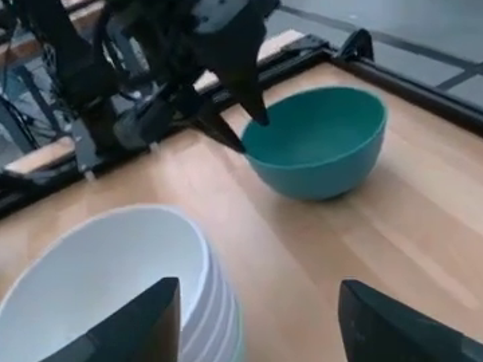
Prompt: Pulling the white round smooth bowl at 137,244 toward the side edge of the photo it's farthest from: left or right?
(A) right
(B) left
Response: A

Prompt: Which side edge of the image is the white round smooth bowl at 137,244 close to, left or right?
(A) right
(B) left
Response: B

